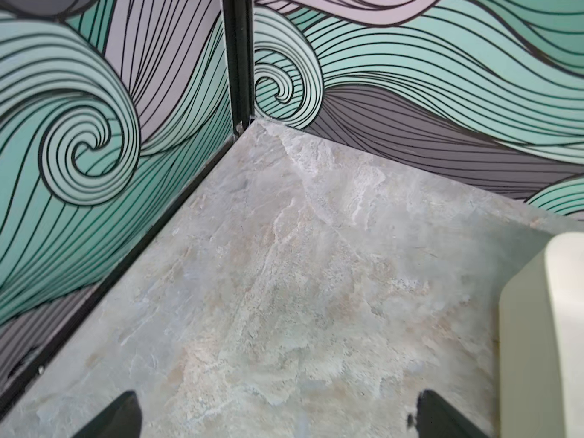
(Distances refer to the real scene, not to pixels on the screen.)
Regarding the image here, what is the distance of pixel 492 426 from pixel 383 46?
396 mm

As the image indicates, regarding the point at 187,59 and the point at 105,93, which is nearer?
the point at 105,93

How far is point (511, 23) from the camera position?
12.89 inches

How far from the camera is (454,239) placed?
1.163 ft

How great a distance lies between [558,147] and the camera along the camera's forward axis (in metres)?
0.379

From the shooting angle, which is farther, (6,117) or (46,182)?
(46,182)

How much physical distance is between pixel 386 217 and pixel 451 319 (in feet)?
0.426

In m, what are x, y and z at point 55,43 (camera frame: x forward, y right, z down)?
(0.223, -0.185, -0.127)

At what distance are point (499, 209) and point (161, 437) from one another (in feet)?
1.472

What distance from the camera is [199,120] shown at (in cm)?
42.4

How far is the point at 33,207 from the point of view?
9.39 inches

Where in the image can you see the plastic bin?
(583,351)

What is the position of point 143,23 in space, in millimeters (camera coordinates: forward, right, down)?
(292, -150, -181)

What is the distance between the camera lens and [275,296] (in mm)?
289

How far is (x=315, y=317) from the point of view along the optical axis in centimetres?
27.9

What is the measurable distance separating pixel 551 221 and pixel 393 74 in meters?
0.269

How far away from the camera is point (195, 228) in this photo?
1.091 feet

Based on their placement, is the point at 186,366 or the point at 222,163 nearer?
the point at 186,366
